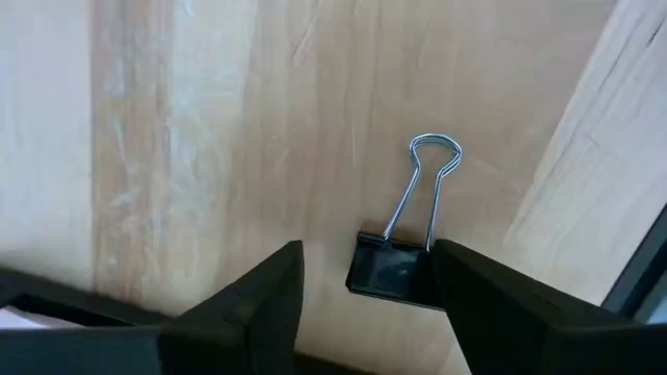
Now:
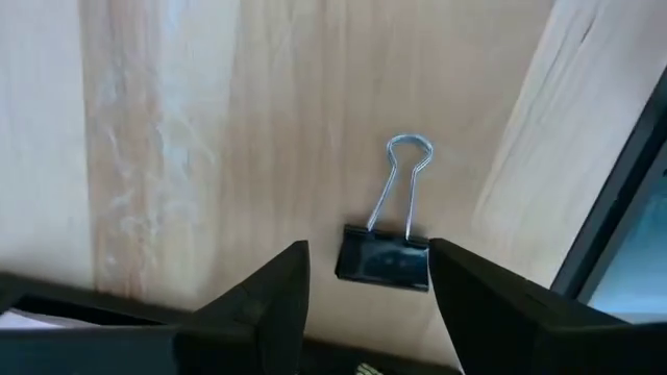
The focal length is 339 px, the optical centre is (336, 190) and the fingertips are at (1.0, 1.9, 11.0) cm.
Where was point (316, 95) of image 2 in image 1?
[339, 92]
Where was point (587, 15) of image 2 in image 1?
[656, 16]
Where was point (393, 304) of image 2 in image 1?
[410, 325]
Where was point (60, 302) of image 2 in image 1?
[56, 303]
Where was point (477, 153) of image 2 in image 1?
[516, 164]
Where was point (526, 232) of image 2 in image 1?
[567, 258]
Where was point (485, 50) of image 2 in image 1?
[533, 51]
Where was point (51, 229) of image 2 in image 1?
[51, 227]
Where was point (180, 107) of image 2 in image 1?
[192, 102]
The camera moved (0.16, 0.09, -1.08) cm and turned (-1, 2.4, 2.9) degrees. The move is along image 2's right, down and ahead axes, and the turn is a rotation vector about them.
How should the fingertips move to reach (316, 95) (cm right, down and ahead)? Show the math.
In image 1: (339, 92)
Lens distortion: small
Corrected for the turn = (339, 92) rotated by (1, -2.4, -2.9) degrees = (320, 86)
Disparity in y = 86 - 95 = -9 px, too small to triangulate
Depth by eye ~ 10.9 cm
Right of the camera = (x - centre x) * depth / focal length = (316 - 336) * 10.9 / 339 = -0.6 cm
Down from the camera = (y - centre y) * depth / focal length = (95 - 190) * 10.9 / 339 = -3.1 cm
Offset = (right, down, depth) - fingertips = (-0.6, -3.1, 10.9) - (1.0, 1.9, 11.0) = (-1.6, -5.0, -0.1) cm
Is that point where the fingertips would close? no
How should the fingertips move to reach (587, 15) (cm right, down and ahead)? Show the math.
In image 1: (656, 16)
Lens distortion: small
Corrected for the turn = (656, 16) rotated by (1, -2.4, -2.9) degrees = (624, 0)
Disparity in x = 624 - 587 = 37 px
Pixels from centre = 624 - 336 = 288 px
Depth = (focal length * move right - pixels from centre * move ahead) / disparity = (339 * 0.16 - 288 * (-1.08)) / 37 = (54.24 - (-311.04)) / 37 = 365.28 / 37 = 9.9 cm
Right of the camera = (x - centre x) * depth / focal length = (587 - 336) * 9.9 / 339 = 7.3 cm
Down from the camera = (y - centre y) * depth / focal length = (15 - 190) * 9.9 / 339 = -5.1 cm
Offset = (right, down, depth) - fingertips = (7.3, -5.1, 9.9) - (1.0, 1.9, 11.0) = (6.3, -7.0, -1.1) cm
Is that point where the fingertips would close? no
